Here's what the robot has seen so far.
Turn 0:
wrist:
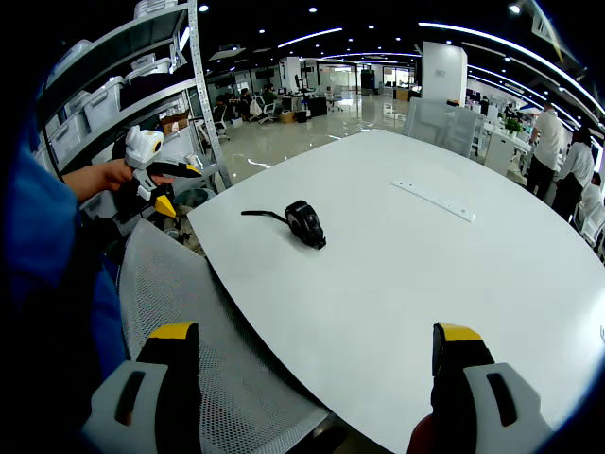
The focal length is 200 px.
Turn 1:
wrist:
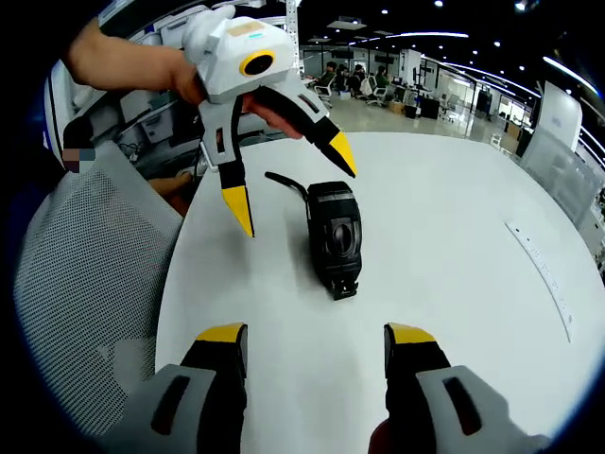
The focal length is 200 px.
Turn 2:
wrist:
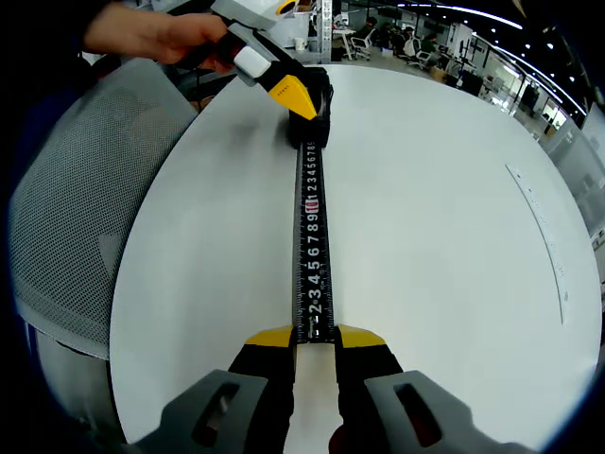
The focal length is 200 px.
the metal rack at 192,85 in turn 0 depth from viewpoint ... 27.7 inches
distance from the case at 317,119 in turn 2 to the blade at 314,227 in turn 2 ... 4.7 inches
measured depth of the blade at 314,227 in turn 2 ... 5.8 inches
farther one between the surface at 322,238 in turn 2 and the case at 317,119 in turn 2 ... The case at 317,119 in turn 2
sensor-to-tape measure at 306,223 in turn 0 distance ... 16.7 inches
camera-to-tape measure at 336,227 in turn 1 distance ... 6.7 inches
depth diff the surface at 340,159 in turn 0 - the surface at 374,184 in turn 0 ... 6.4 inches
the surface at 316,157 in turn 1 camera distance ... 16.2 inches
